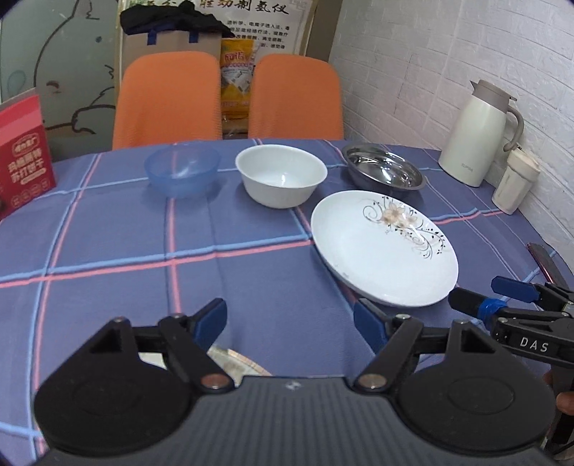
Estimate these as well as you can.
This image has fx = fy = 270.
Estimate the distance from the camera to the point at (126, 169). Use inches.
13.5 in
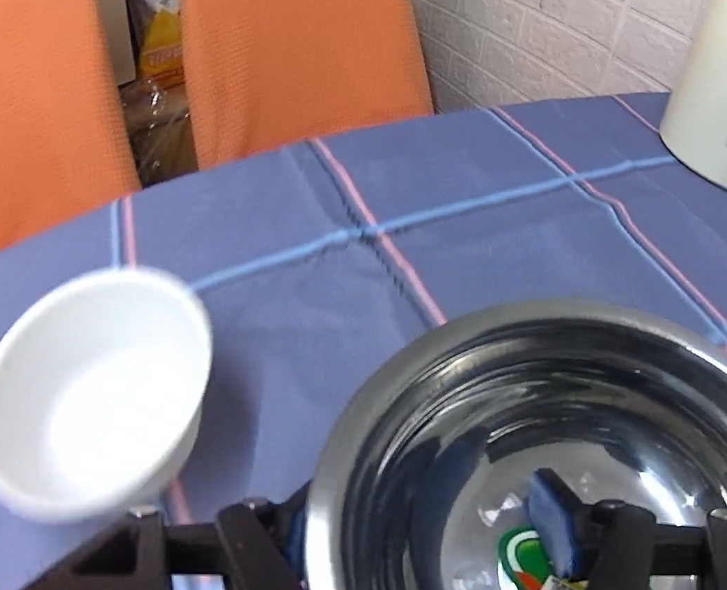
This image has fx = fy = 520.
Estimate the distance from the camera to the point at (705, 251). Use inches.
11.6 in
